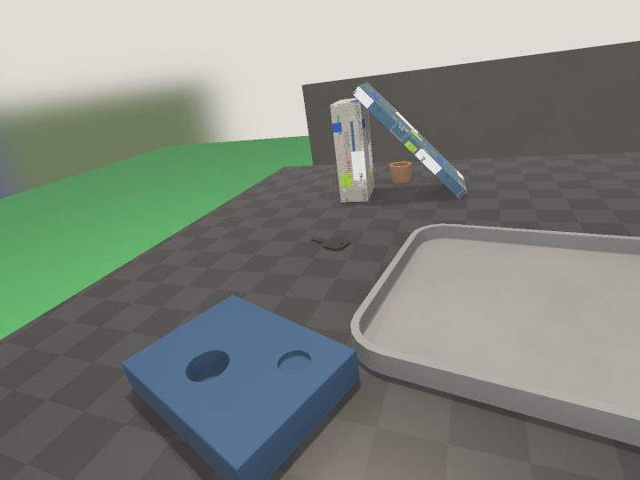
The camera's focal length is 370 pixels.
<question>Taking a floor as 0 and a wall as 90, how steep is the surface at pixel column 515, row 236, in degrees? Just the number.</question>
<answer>89</answer>
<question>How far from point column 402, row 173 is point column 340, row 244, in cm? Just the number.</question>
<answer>21.5</answer>
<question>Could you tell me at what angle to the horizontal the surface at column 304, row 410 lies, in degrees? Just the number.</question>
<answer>89</answer>
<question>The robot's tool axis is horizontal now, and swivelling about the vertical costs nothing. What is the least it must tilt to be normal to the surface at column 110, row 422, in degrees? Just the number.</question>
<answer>90</answer>
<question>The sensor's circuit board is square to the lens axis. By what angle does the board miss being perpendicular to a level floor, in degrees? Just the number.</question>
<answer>24</answer>
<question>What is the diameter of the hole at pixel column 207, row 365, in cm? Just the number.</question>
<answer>2.5</answer>
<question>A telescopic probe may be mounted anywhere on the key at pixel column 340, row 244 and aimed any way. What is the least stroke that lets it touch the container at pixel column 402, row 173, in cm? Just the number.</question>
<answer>20.0</answer>
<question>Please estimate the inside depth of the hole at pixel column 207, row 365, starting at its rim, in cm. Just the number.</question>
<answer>1.6</answer>
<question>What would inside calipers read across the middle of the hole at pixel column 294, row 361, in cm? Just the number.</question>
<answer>1.9</answer>
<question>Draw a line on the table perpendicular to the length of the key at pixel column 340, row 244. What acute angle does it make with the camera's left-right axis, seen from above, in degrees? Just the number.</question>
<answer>47</answer>
